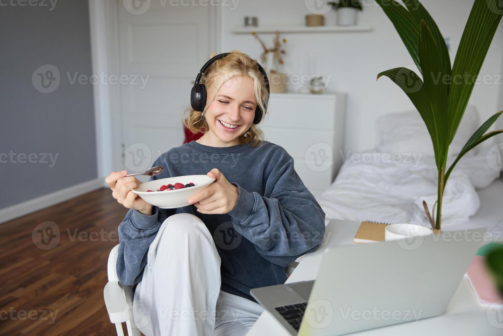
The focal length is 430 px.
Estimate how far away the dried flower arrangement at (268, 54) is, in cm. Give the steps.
Endpoints: (277, 31), (277, 72)
Real size ≈ 34.2 cm
Size in pixels = 72 − 31 = 41 px
Depth = focal length × real size ÷ size in pixels = 430 × 34.2 ÷ 41 = 358.7 cm
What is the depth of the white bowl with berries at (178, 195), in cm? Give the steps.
Endpoints: (132, 191), (214, 181)
Real size ≈ 15.3 cm
Size in pixels = √((214 − 132)² + (191 − 181)²) = 83 px
Depth = focal length × real size ÷ size in pixels = 430 × 15.3 ÷ 83 = 79.3 cm
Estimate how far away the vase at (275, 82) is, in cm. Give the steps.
Endpoints: (277, 72), (277, 93)
Real size ≈ 16.1 cm
Size in pixels = 93 − 72 = 21 px
Depth = focal length × real size ÷ size in pixels = 430 × 16.1 ÷ 21 = 329.7 cm
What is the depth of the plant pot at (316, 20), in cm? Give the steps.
Endpoints: (305, 20), (324, 19)
Real size ≈ 15.6 cm
Size in pixels = √((324 − 305)² + (20 − 19)²) = 19 px
Depth = focal length × real size ÷ size in pixels = 430 × 15.6 ÷ 19 = 353.1 cm
